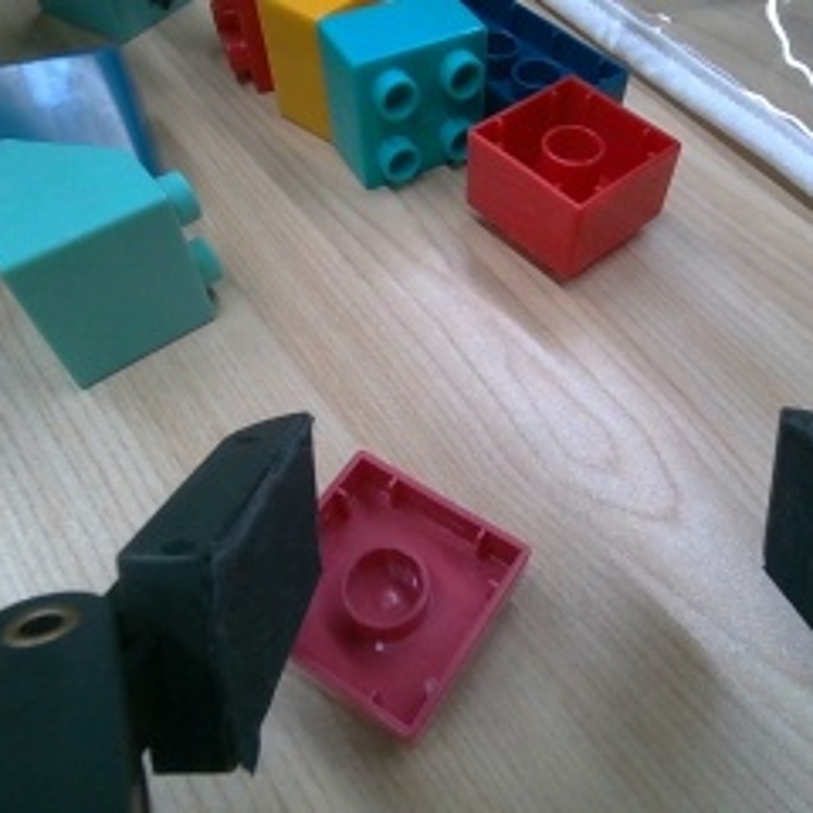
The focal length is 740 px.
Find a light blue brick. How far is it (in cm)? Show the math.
Pixel: (401, 49)
Opposite edges: (328, 101), (483, 81)
Size in the image = √((483 - 328)² + (101 - 81)²) = 156 px
Real size ≈ 3.4 cm
Distance = focal length × real size / size in the image = 740 × 3.4 / 156 = 16.1 cm
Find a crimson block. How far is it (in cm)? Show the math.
Pixel: (570, 160)
Opposite edges: (501, 112), (637, 228)
Size in the image = √((637 - 501)² + (228 - 112)²) = 179 px
Real size ≈ 3.8 cm
Distance = focal length × real size / size in the image = 740 × 3.8 / 179 = 15.7 cm
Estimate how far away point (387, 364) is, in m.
0.145
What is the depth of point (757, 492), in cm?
13.2
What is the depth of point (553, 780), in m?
0.105
